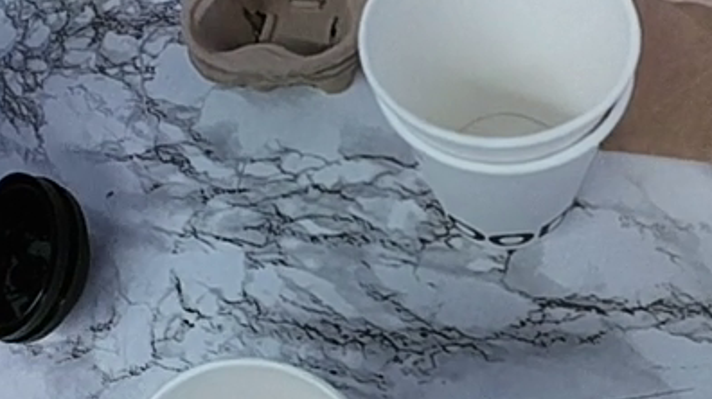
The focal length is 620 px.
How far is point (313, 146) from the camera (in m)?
0.33
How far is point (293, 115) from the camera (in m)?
0.34
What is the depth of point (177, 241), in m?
0.32
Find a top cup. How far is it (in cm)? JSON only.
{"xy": [498, 38], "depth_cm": 23.7}
